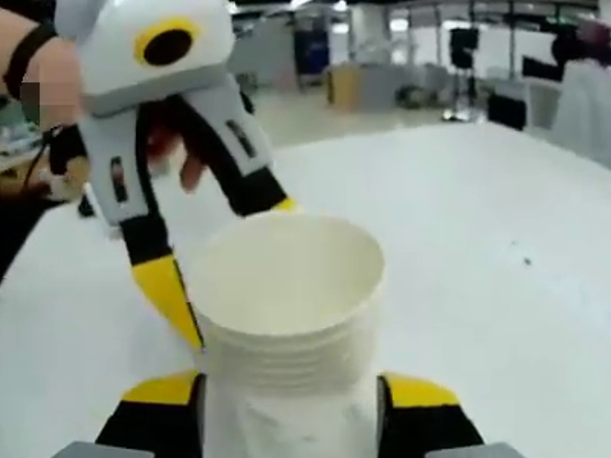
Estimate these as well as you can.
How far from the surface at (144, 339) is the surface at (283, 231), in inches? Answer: approx. 6.7 inches
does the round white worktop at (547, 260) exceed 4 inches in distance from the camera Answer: yes
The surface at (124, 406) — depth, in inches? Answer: approx. 2.9 inches
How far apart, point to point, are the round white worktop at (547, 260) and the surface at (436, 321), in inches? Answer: approx. 6.7 inches
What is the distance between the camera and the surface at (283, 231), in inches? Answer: approx. 5.2 inches
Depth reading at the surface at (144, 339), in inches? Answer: approx. 8.7 inches
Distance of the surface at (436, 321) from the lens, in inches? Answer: approx. 8.9 inches
